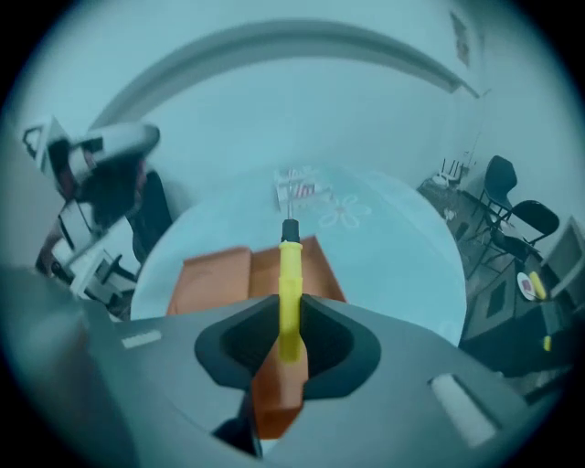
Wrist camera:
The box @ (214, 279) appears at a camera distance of 194 mm.
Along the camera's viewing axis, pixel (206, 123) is 577 mm out.
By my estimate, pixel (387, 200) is 356 mm from the camera.
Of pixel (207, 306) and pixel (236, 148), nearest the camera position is pixel (207, 306).
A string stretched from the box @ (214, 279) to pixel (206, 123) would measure 848 mm.
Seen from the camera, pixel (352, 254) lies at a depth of 258 mm.
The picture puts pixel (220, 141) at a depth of 661 mm.
